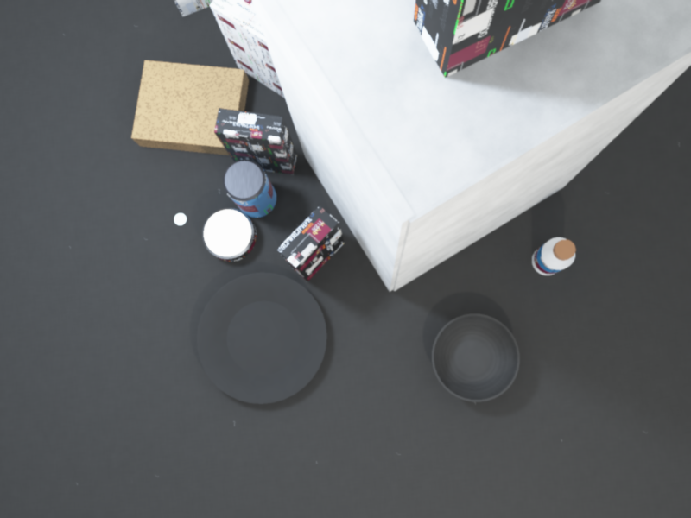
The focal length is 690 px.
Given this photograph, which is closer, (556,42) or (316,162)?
(556,42)

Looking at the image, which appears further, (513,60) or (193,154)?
(193,154)

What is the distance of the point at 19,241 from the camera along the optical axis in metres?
1.169

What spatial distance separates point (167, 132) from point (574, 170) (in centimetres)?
65.1

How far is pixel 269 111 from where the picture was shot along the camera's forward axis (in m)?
1.185

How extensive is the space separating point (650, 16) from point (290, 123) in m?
0.676

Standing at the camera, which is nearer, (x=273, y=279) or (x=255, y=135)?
(x=255, y=135)

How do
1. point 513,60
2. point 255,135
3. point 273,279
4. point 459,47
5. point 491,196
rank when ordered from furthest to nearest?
point 273,279
point 255,135
point 491,196
point 513,60
point 459,47

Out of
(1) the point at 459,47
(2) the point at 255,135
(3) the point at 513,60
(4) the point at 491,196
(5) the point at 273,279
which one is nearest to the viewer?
(1) the point at 459,47

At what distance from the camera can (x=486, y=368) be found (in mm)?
1097

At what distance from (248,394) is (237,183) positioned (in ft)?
1.103

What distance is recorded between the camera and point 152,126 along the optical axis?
1.143 meters

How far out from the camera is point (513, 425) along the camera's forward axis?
108.6cm

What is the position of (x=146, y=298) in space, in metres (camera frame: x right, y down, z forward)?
(-0.332, 0.066, 1.143)

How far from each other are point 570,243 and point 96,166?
79.3 centimetres

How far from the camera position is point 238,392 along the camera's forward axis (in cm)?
109.5

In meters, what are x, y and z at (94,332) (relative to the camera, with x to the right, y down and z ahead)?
(-0.416, 0.123, 1.138)

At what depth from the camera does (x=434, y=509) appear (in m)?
1.071

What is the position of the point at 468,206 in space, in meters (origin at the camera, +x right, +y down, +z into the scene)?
(0.127, -0.054, 0.706)

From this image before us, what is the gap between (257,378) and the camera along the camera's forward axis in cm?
110.8

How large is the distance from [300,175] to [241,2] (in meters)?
0.297

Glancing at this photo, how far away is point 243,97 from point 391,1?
58.5 cm

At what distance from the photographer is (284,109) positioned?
1185 mm
